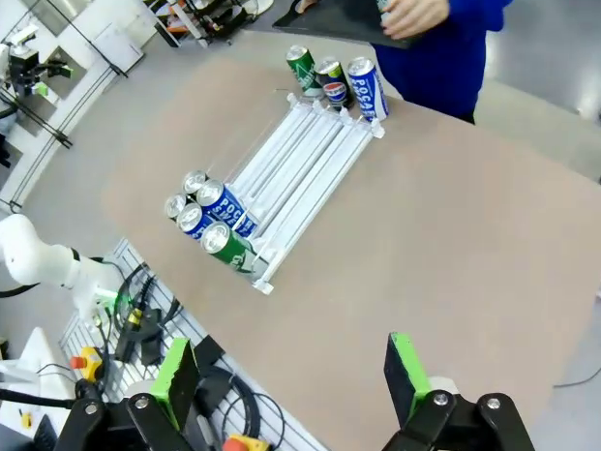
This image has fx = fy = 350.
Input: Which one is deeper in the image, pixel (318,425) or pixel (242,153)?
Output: Pixel (242,153)
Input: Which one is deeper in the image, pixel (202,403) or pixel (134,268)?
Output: Pixel (134,268)
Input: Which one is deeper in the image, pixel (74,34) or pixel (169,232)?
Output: Pixel (74,34)
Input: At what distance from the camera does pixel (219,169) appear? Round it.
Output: 31 inches
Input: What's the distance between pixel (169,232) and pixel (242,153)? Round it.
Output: 10 inches
